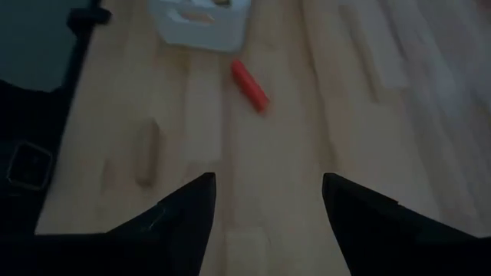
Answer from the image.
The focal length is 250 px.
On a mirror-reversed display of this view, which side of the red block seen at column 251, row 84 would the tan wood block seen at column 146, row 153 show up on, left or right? Right.
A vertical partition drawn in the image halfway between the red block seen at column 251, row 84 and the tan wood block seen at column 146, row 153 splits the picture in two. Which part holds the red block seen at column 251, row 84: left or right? Right.
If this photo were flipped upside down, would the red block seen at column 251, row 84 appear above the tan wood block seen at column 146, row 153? No.
